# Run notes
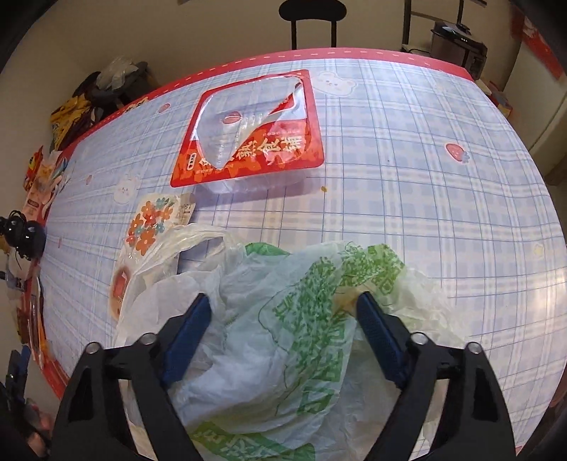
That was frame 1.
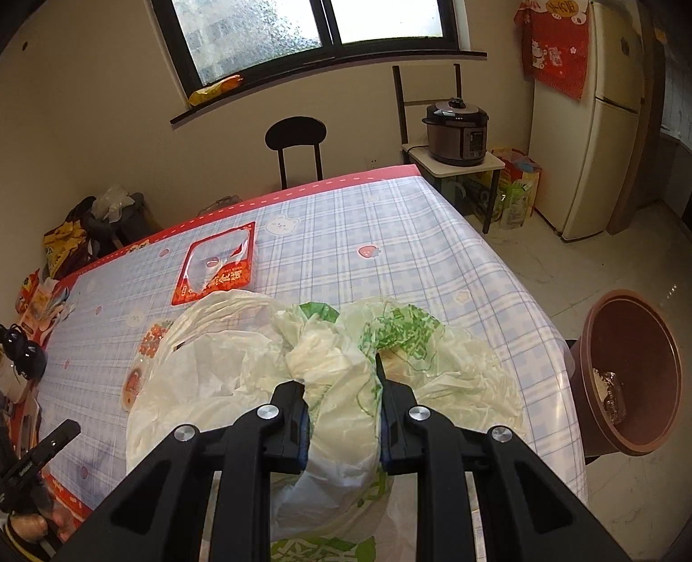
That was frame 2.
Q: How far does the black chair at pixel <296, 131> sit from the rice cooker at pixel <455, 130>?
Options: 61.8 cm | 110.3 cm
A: 61.8 cm
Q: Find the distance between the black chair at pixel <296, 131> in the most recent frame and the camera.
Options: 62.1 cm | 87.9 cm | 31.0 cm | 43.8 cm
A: 87.9 cm
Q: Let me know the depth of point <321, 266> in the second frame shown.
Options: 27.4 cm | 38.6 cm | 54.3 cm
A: 38.6 cm
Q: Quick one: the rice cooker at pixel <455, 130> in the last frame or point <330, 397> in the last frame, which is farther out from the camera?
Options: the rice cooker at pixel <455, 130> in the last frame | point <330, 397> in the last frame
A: the rice cooker at pixel <455, 130> in the last frame
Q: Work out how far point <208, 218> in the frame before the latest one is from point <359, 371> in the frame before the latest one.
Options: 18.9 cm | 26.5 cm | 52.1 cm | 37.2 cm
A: 18.9 cm
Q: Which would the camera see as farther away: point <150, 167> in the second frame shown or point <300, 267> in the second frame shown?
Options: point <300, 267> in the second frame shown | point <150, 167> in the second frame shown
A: point <150, 167> in the second frame shown
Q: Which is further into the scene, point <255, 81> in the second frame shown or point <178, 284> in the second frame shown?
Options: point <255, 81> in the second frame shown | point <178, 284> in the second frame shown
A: point <255, 81> in the second frame shown
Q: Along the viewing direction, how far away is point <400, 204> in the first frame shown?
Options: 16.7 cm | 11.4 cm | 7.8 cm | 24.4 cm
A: 16.7 cm
